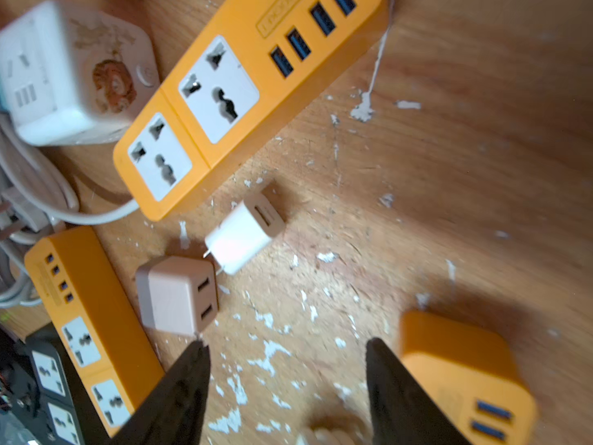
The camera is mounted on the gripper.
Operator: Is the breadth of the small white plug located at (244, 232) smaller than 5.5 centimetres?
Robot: yes
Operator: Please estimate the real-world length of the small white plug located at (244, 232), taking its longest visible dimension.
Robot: 4.1 centimetres
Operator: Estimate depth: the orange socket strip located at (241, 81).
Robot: 12.5 centimetres
